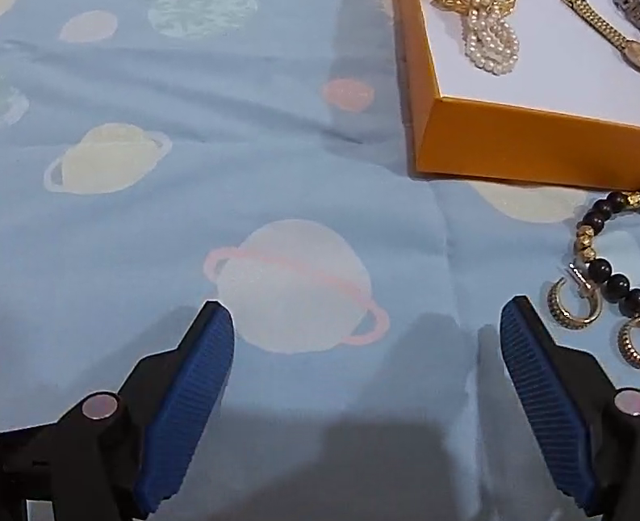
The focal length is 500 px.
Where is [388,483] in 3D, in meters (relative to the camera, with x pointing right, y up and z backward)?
(0.015, -0.055, -0.113)

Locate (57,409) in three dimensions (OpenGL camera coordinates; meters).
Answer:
(-0.069, -0.042, -0.114)

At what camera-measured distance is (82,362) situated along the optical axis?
122mm

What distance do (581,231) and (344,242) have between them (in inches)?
3.10

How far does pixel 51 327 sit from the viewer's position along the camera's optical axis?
12.6 cm

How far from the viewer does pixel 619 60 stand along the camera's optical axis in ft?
0.695

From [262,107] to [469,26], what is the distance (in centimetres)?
11.1

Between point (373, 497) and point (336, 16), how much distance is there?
196 millimetres

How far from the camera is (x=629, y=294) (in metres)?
0.136

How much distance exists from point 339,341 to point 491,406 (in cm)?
4.4

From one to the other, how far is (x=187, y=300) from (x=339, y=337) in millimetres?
42

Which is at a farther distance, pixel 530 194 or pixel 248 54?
pixel 248 54

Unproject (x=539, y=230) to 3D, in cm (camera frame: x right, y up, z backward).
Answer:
(7.2, 0.8, -15.3)

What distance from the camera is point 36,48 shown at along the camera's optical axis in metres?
0.186

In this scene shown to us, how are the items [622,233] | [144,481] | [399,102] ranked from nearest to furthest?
[144,481] < [622,233] < [399,102]

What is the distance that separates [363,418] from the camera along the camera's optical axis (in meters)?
0.121

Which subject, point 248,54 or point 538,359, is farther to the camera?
point 248,54

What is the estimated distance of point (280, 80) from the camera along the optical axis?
0.599 feet

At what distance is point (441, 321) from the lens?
13.5 cm

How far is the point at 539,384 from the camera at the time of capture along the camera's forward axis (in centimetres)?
9.2

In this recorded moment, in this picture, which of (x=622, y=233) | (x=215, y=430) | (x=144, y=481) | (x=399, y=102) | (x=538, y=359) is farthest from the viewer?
(x=399, y=102)

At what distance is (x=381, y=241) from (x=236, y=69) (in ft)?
0.310

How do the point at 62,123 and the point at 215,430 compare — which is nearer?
the point at 215,430
